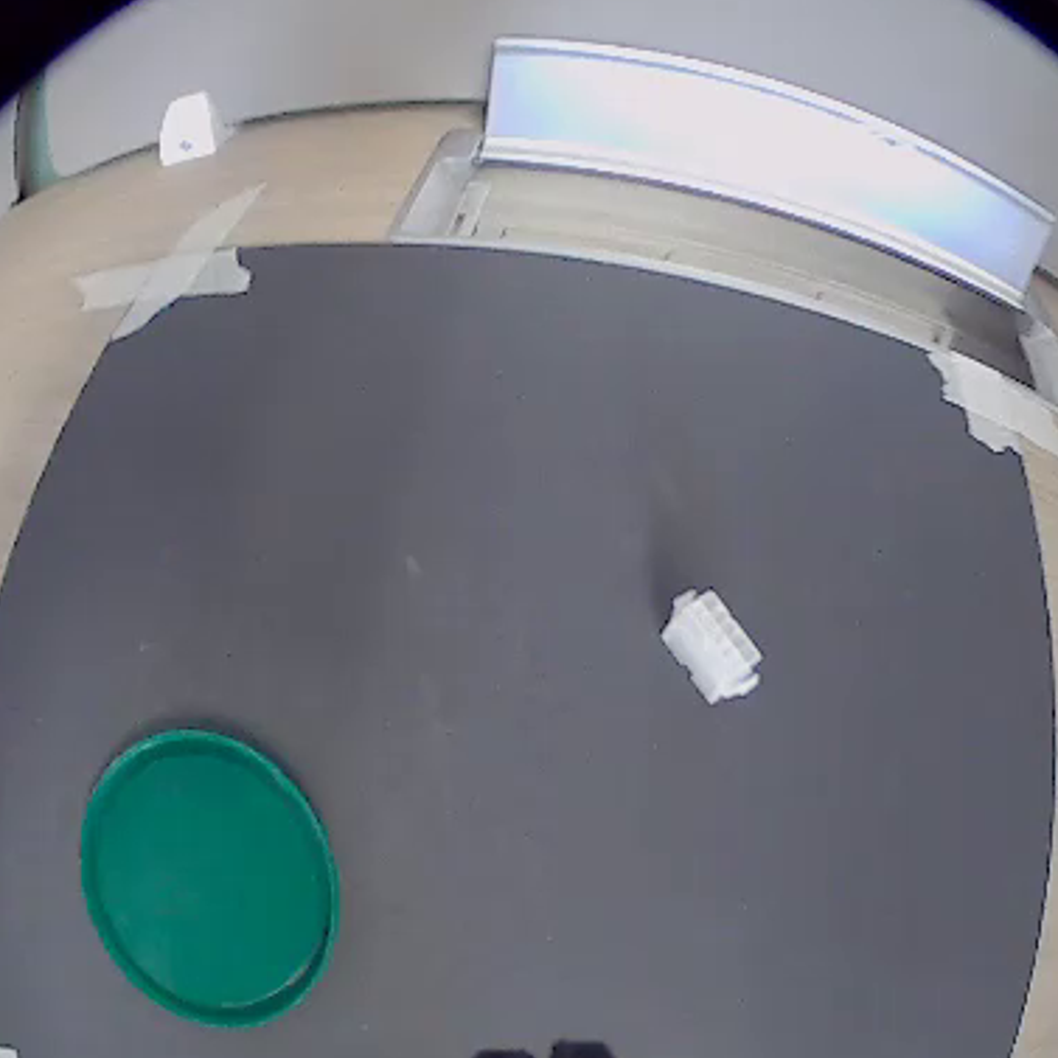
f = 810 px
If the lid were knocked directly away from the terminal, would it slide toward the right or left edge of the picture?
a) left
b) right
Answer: a)
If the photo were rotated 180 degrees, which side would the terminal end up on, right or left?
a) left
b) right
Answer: a)
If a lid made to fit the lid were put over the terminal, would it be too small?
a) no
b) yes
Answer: a)
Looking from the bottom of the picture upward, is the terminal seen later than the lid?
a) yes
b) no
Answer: a)
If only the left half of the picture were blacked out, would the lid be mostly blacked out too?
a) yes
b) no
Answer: a)
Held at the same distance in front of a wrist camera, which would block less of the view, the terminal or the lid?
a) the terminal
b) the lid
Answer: a)
